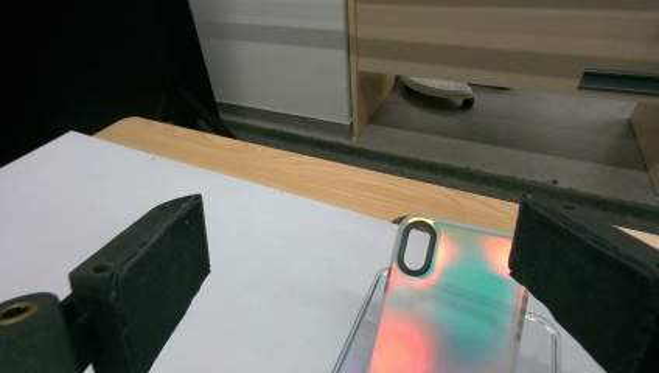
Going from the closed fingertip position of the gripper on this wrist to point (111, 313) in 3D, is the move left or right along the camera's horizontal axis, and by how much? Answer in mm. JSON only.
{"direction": "left", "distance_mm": 46}

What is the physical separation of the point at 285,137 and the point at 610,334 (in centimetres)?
163.6

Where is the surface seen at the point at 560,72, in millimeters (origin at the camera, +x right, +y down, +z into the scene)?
(740, -364, 1072)

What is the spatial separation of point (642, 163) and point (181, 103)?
6.286ft

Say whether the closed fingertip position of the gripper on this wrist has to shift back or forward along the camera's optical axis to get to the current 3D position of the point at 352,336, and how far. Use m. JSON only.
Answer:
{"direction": "forward", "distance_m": 0.100}

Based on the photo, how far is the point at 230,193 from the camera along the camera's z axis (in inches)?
15.38

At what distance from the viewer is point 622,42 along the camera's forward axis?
3.130ft

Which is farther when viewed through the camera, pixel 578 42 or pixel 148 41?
pixel 148 41

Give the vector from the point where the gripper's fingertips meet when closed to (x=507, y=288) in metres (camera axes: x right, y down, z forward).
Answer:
(0.085, 0.047, 0.064)

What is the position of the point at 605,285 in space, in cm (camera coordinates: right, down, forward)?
(5.5, 2.0, 6.6)

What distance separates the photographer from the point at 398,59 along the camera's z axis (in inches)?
50.72

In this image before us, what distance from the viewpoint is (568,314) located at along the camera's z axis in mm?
76

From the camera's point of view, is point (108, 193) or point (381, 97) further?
point (381, 97)

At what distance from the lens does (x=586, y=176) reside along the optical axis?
4.189ft

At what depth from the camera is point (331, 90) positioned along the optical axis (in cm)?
147.3

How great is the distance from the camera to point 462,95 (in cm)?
163.3

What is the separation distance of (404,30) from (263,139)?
0.819 meters

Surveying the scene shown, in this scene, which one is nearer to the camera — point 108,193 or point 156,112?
point 108,193

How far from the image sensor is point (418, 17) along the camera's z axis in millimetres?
1160

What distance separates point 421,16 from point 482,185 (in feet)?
2.144

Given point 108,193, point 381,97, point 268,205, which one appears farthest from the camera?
point 381,97

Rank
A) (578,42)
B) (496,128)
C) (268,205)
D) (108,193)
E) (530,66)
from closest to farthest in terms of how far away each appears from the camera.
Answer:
(268,205) → (108,193) → (578,42) → (530,66) → (496,128)

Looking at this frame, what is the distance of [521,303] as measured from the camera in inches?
6.83

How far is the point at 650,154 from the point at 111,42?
209.9 centimetres

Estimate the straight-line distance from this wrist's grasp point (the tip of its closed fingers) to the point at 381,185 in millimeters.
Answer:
305

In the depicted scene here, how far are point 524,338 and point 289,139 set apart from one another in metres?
1.483

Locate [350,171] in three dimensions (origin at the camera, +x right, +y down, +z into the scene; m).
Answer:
(0.028, -0.018, 0.436)
